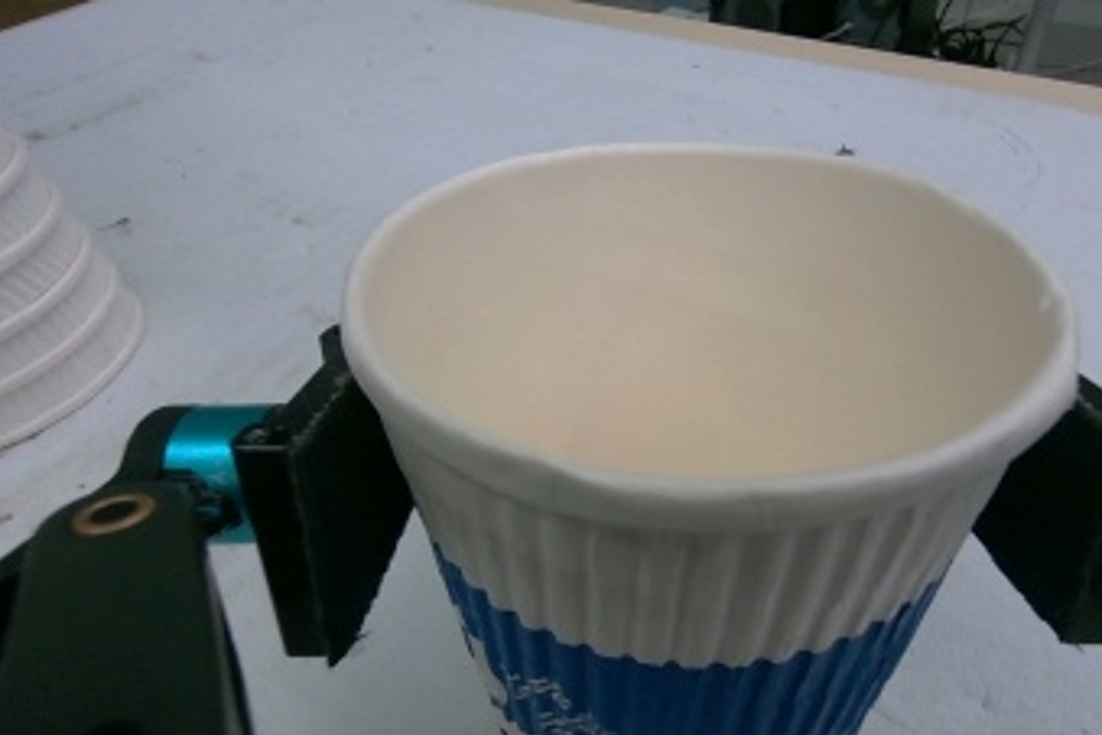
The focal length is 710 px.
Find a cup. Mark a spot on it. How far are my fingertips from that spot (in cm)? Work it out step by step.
Where the fingertips would meet: pixel (672, 430), depth: about 11.2 cm
Cup: pixel (671, 554), depth: about 5.8 cm
Ahead = object depth - fingertip depth = 5.8 - 11.2 = -5.4 cm
Right of the fingertips: about -0.4 cm
Down from the fingertips: about 0.7 cm
Distance = sqrt(ahead^2 + right^2 + down^2) = sqrt((-5.4)^2 + (-0.4)^2 + 0.7^2) = 5.5 cm
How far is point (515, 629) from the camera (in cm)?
7.5
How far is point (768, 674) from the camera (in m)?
0.07
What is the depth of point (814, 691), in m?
0.07
